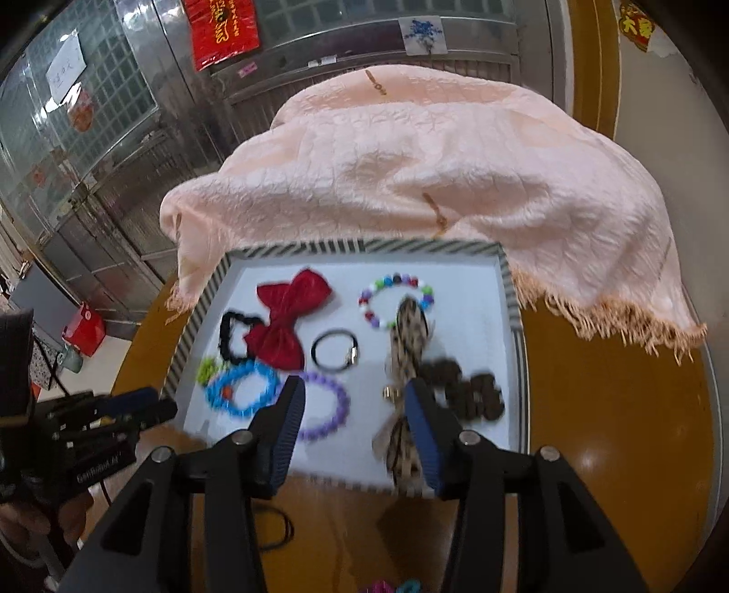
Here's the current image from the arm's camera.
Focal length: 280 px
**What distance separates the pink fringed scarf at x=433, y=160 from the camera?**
270mm

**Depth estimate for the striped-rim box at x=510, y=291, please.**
219mm

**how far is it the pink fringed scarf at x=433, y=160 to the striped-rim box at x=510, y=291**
167mm

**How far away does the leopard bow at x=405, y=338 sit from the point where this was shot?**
213mm

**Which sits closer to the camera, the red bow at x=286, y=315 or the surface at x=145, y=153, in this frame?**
the red bow at x=286, y=315

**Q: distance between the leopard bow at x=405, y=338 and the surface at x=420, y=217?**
160mm

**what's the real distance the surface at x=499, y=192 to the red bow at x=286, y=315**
245mm

